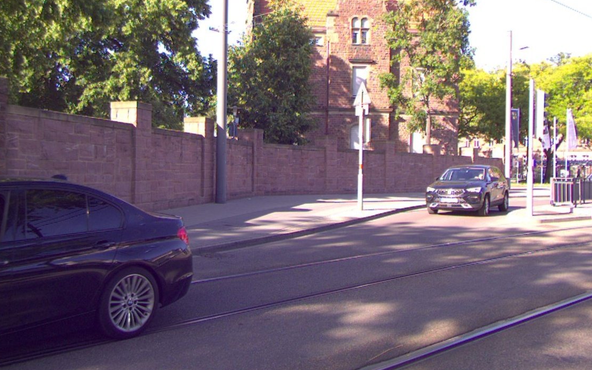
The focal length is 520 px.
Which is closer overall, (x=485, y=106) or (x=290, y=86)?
(x=290, y=86)

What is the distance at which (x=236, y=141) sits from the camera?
19.6 meters

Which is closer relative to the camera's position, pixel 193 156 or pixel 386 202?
pixel 193 156

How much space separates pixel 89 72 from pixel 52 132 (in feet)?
78.3

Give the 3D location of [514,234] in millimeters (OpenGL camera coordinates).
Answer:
(4861, -1052, -12583)

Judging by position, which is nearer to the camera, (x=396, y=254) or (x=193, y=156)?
(x=396, y=254)

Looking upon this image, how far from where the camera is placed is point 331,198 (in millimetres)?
19980

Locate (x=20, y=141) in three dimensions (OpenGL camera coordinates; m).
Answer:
(-4.98, 0.75, -8.88)

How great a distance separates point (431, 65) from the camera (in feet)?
139

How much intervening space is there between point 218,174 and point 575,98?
48205 millimetres

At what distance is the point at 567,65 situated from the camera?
52680mm

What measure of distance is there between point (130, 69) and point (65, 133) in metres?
21.9

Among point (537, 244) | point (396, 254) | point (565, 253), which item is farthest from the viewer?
point (537, 244)

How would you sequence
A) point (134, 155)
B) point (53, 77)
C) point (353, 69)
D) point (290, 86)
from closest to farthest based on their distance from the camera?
point (134, 155) < point (290, 86) < point (53, 77) < point (353, 69)

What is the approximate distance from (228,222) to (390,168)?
18.4m

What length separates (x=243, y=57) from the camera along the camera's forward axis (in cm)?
2551

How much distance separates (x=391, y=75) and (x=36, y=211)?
38.2 meters

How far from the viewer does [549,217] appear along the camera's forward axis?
16.8 metres

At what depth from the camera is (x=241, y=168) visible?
2016 cm

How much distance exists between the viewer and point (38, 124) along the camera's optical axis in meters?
9.29

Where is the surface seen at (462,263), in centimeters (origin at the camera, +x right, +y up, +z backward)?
(257, -117, -869)

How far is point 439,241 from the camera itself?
11077 mm

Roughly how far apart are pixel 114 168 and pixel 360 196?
11883 millimetres
